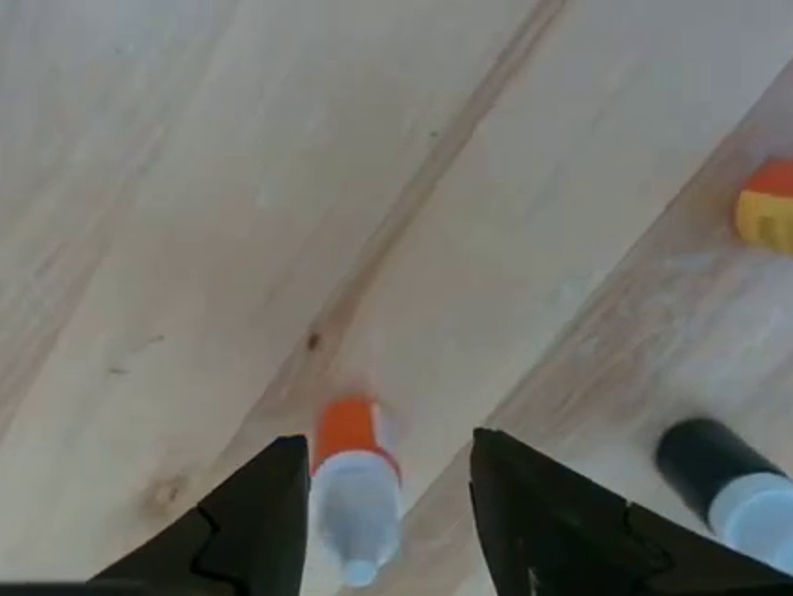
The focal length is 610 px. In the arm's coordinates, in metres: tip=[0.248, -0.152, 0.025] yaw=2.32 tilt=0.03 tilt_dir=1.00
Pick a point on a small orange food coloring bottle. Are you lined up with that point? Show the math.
Small orange food coloring bottle: at (354, 488)
Where the gripper would land: (371, 367)
Offset right in the picture ≈ -0.005 m
Offset up in the picture ≈ -0.010 m
Picture right, in the arm's axes = (cos(yaw), sin(yaw)) = (cos(2.32), sin(2.32)) = (-0.681, 0.732)
Picture up, in the arm's axes = (-sin(yaw), cos(yaw)) = (-0.732, -0.681)
Move = offset right × picture right + offset up × picture up = -0.005 × (-0.681, 0.732) + (-0.010) × (-0.732, -0.681) = (0.011, 0.003) m
Goal = tip + move = (0.248, -0.152) + (0.011, 0.003) = (0.259, -0.149) m
Distance to move = √(0.011² + 0.003²) = 0.011 m
Lined up (within 0.02 m)? 0.011 < 0.02, so yes
